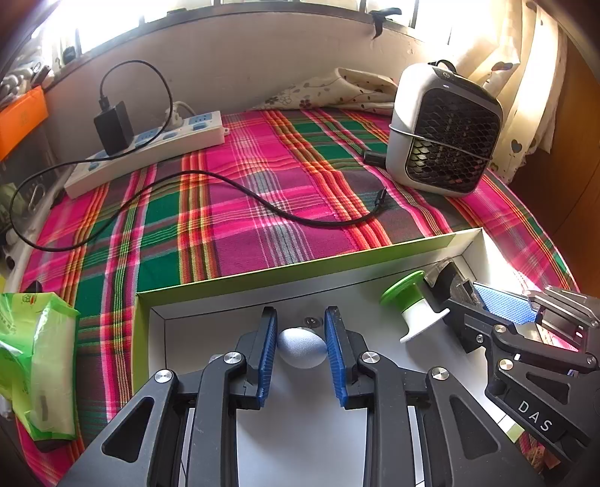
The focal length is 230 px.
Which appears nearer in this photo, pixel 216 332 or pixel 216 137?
pixel 216 332

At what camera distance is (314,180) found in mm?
213

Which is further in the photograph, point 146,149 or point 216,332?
point 146,149

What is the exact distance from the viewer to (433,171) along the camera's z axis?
0.610 feet

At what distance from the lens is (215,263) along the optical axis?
15.2 centimetres

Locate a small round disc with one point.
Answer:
(311,321)

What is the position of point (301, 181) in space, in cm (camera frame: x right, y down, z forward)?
(0.2, -7.0, 21.2)

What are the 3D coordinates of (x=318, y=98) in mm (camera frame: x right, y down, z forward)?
(32, -268, 330)

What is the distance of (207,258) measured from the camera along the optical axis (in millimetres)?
154

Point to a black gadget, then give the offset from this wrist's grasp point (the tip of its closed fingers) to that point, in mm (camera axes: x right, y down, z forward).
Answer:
(448,277), offset (98, -20, -1)

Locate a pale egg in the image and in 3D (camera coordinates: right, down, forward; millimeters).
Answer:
[302,348], at (1, 44, 102)

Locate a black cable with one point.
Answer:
(281, 213)

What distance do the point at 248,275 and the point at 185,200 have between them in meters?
0.126

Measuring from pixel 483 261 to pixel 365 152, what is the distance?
0.175 meters

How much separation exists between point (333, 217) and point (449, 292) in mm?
106

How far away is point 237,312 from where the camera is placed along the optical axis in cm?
13.1

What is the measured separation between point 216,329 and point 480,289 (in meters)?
0.173

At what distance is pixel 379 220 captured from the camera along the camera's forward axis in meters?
0.184

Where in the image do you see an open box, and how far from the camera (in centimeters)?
[300,268], 11.8 centimeters

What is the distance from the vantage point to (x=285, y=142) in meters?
0.263

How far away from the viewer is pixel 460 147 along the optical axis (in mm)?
163

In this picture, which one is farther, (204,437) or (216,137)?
(216,137)
